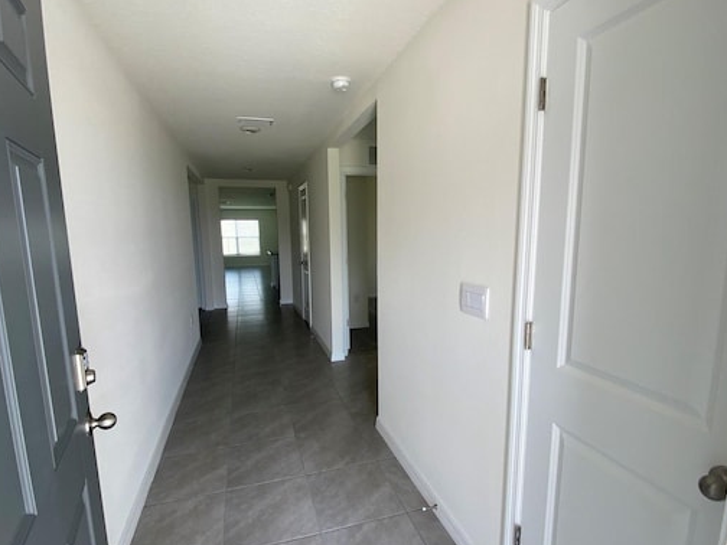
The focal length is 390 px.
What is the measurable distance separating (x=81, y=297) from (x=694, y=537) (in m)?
1.91

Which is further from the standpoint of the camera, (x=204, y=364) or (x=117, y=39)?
(x=204, y=364)

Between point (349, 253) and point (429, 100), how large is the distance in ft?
11.7

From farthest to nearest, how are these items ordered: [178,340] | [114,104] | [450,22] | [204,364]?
[204,364] → [178,340] → [114,104] → [450,22]

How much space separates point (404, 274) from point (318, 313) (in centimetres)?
291

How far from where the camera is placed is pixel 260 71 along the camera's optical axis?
2220 mm

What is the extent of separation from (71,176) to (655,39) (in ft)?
5.87

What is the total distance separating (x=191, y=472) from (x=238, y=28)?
7.85 ft

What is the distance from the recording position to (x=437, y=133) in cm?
175

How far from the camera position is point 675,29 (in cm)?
85

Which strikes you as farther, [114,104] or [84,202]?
[114,104]

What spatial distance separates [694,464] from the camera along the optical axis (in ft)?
2.72

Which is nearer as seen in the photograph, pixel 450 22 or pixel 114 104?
pixel 450 22

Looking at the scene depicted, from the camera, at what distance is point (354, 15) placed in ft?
5.52

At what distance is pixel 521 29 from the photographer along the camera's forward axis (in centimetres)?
126

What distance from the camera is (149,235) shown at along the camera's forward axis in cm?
254

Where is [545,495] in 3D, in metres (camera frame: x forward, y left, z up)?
(1.23, -0.58, -0.72)

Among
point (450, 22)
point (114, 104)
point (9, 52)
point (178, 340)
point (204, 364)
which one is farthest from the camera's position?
point (204, 364)

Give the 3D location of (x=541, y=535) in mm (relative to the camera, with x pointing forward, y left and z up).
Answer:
(1252, -580, -861)

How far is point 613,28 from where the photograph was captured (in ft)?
3.20

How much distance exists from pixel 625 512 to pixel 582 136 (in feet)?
3.22

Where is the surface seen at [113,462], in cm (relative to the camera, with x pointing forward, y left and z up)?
(162, 109, -83)

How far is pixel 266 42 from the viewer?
1886 millimetres
